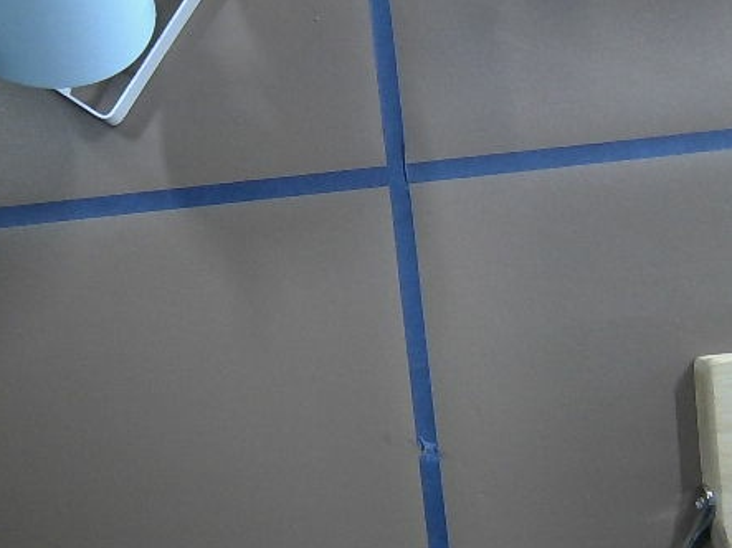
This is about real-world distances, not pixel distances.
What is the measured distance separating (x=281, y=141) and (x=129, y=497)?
0.19 meters

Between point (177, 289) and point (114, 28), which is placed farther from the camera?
point (177, 289)

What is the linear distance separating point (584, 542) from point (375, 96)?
0.24 meters

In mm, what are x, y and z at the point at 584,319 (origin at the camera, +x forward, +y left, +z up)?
(376, -106, -22)

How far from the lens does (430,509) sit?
369mm

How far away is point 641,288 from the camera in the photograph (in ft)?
1.24

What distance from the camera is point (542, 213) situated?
378mm

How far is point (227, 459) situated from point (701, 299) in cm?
24.4

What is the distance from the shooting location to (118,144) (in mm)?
372

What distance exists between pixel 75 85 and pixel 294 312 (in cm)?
14.5

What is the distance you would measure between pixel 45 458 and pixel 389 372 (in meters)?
0.17

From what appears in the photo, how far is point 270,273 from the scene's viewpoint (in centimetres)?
37.2

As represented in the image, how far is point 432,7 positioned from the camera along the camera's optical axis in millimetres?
381

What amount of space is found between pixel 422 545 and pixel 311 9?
0.872ft

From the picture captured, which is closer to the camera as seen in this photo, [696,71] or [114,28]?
[114,28]

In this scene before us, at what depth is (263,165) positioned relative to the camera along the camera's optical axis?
0.37m

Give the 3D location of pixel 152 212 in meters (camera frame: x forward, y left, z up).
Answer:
(0.371, 0.103, 0.030)

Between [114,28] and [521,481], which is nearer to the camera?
[114,28]

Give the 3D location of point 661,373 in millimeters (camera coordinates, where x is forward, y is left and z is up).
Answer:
(375, -144, -49)

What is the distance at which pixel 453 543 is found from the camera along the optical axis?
1.208 ft

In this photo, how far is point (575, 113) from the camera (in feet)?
1.25
